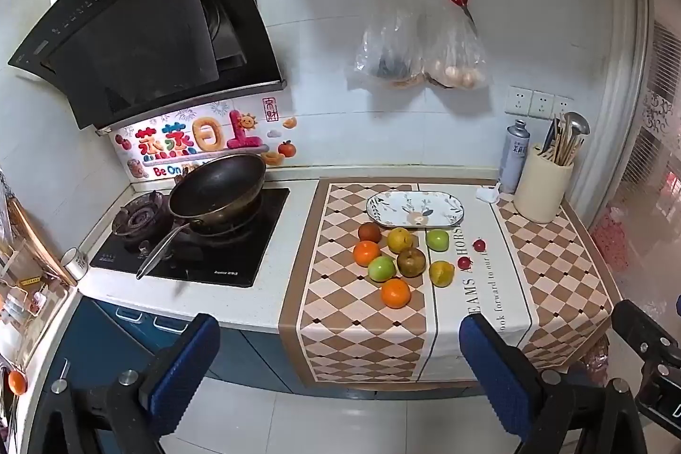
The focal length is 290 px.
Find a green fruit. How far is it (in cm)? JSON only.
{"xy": [382, 269], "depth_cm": 63.0}
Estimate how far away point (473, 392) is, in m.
1.034
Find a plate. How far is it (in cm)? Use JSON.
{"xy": [392, 208], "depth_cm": 83.3}
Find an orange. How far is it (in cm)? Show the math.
Position in the image: (395, 293)
Opposite edges: (388, 280), (402, 307)
Span in pixels = √((402 − 388)² + (307 − 280)²) = 30 px
Physical span ≈ 6.4 cm
Distance from the camera = focal length × physical span ÷ span in pixels = 290 × 6.4 ÷ 30 = 61.9 cm
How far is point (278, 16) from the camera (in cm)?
63.2
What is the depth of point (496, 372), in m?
0.083
